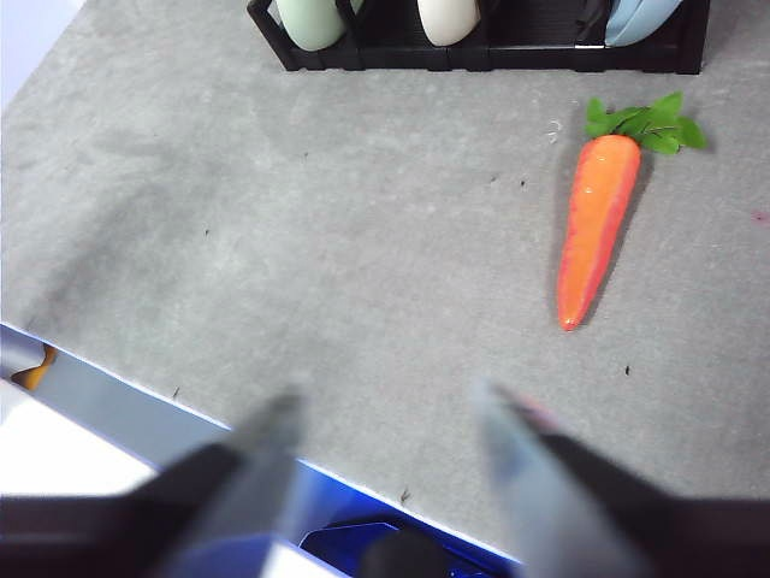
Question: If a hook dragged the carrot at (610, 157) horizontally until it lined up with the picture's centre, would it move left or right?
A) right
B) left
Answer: B

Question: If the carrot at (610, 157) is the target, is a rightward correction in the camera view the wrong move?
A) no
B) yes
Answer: A

